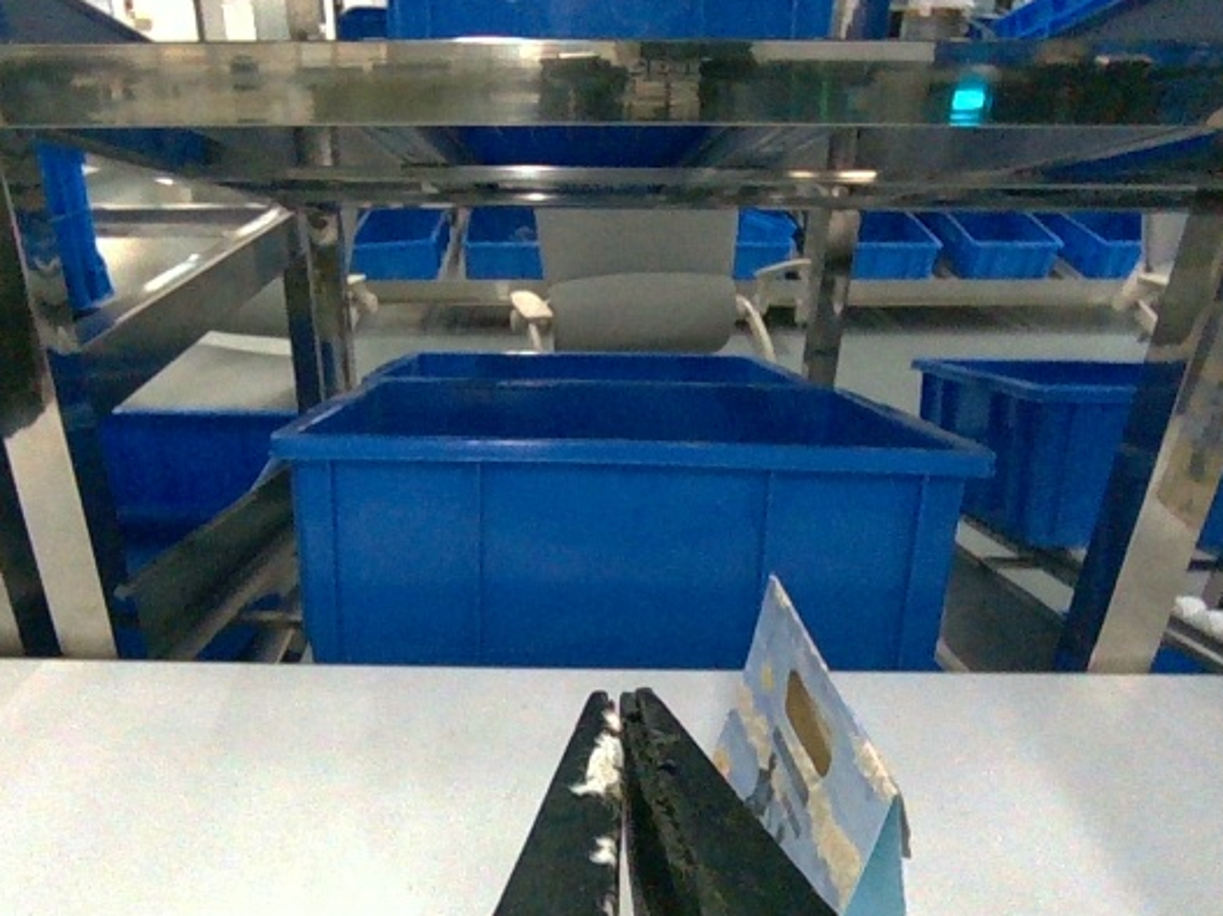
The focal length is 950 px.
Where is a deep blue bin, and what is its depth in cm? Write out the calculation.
Location: (490, 523)
Endpoints: (297, 519), (954, 532)
Apparent size = sqrt((954 - 297)^2 + (532 - 519)^2) = 657 px
True size ≈ 43.8 cm
Depth = focal length * true size / apparent size = 950 * 43.8 / 657 = 63.3 cm
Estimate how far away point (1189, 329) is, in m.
0.494
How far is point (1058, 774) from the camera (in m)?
0.505
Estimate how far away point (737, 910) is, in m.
0.070
